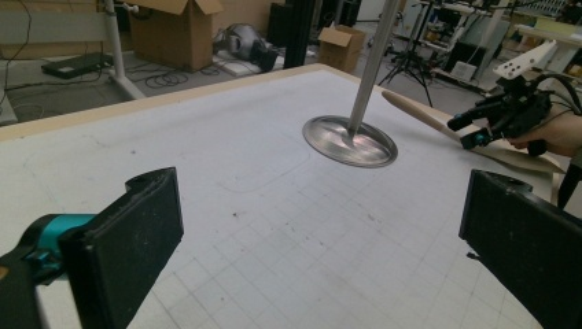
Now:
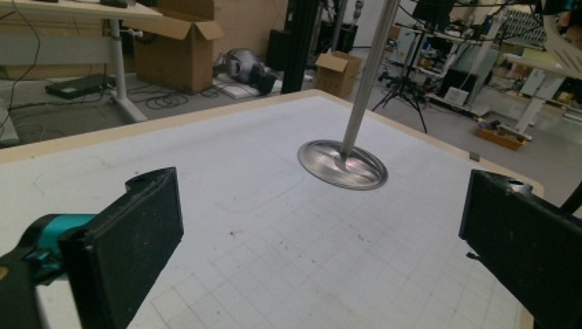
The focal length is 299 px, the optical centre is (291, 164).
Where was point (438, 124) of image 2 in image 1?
[444, 99]
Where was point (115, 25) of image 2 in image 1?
[110, 0]
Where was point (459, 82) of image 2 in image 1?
[466, 56]
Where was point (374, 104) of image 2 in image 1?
[379, 80]
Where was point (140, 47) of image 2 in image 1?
[136, 23]
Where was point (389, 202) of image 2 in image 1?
[399, 180]
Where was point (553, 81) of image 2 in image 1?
[566, 53]
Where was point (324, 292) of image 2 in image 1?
[334, 276]
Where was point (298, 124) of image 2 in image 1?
[302, 99]
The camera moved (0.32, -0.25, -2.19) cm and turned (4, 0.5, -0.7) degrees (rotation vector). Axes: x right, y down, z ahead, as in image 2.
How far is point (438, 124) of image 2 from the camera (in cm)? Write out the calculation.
Match in image 1: (444, 99)
Lens distortion: small
With the camera's turn undone = (444, 99) rotated by (-4, -0.5, 0.7) degrees = (440, 123)
Parallax in x = 440 - 438 = 2 px, too small to triangulate
Estimated depth ≈ 296.3 cm
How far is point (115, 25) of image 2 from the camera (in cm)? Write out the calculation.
Match in image 1: (110, 0)
Lens distortion: small
With the camera's turn undone = (110, 0) rotated by (-4, -0.5, 0.7) degrees = (115, 23)
Parallax in y = 23 - 25 = -2 px, too small to triangulate
Estimated depth ≈ 164.2 cm
